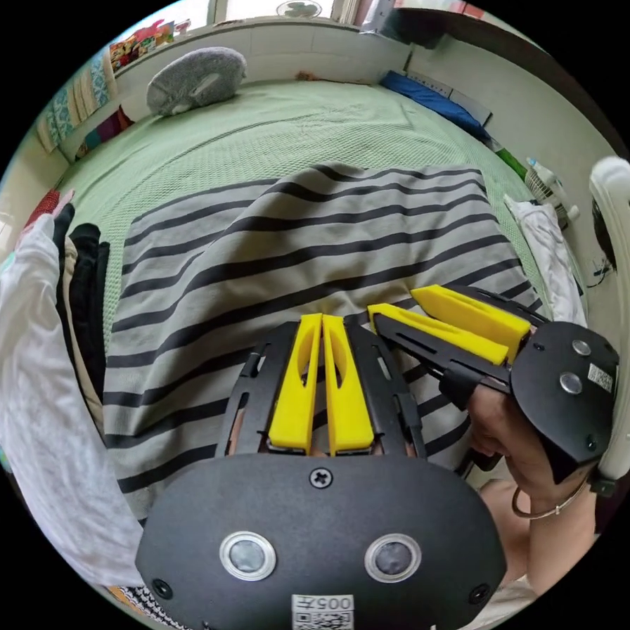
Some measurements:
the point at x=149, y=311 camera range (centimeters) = 17
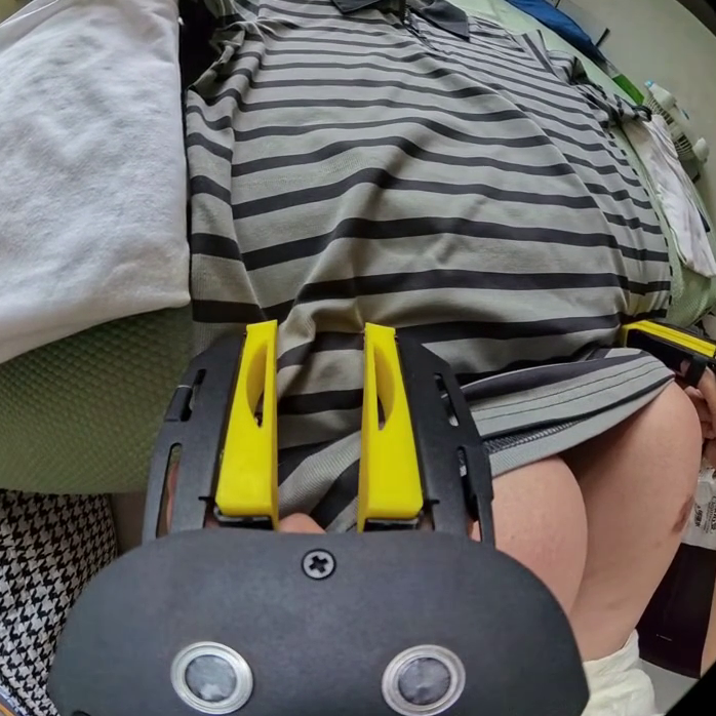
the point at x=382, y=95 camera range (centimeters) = 22
